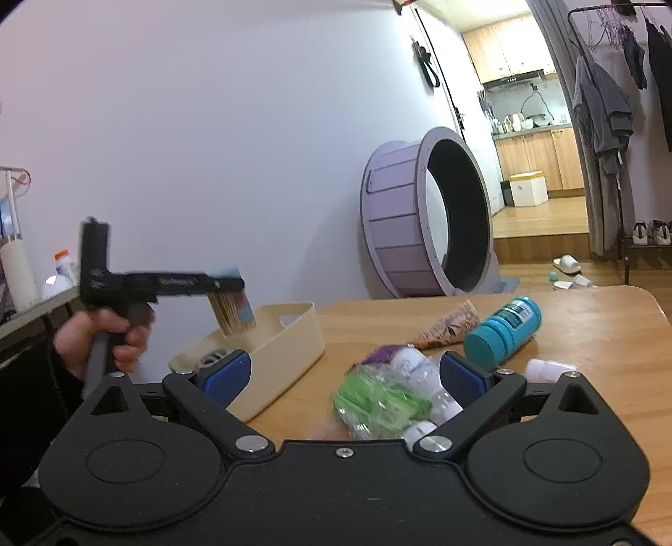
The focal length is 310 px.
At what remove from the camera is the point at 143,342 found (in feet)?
0.887

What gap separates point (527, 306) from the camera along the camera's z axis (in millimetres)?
289

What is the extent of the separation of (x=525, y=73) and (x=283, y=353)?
3.698 meters

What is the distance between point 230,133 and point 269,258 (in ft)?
1.521

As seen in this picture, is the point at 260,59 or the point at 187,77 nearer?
the point at 187,77

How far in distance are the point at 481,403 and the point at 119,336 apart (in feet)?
1.052

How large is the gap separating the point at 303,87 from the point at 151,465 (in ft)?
4.601

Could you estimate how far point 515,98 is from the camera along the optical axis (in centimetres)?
276.3

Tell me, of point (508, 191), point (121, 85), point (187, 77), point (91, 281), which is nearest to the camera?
point (91, 281)

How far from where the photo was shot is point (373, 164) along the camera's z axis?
4.077 feet

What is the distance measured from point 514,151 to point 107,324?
353.2cm

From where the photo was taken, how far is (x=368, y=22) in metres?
1.459

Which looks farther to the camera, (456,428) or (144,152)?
(144,152)

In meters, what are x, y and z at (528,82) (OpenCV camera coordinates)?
(2.089, -2.235, 2.569)

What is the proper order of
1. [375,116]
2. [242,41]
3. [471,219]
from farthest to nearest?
1. [471,219]
2. [375,116]
3. [242,41]

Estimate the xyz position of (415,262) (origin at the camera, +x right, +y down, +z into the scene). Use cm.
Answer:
(26.2, -6.4, 114.0)

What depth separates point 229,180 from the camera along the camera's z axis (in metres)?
0.955

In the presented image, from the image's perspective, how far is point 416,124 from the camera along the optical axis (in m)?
1.740

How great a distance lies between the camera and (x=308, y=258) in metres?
1.185

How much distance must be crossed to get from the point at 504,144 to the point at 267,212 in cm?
290.7

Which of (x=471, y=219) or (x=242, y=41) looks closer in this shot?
(x=242, y=41)

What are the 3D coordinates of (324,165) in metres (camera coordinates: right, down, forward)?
(-0.086, -0.471, 1.234)

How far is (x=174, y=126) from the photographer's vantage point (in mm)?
801
